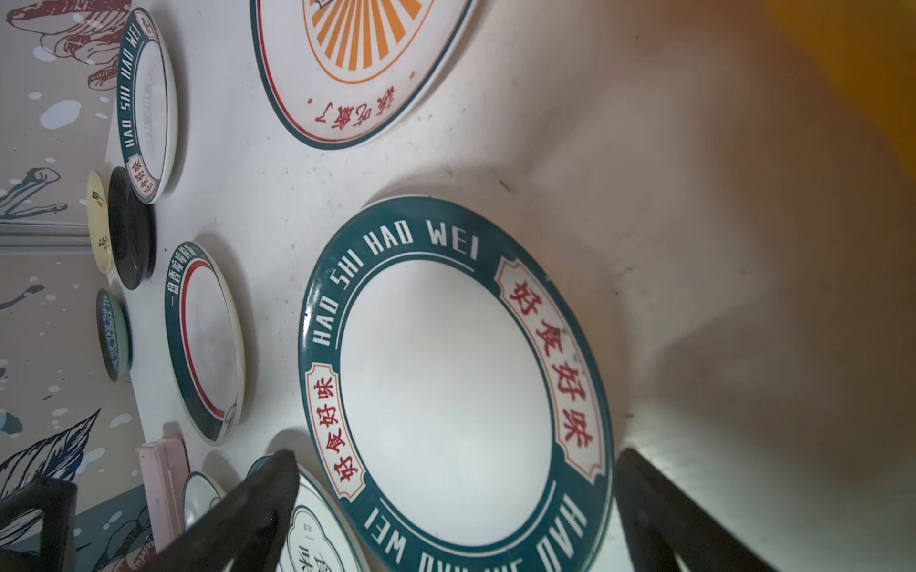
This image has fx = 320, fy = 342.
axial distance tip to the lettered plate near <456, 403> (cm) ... 5.6
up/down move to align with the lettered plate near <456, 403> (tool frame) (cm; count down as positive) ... 3.6
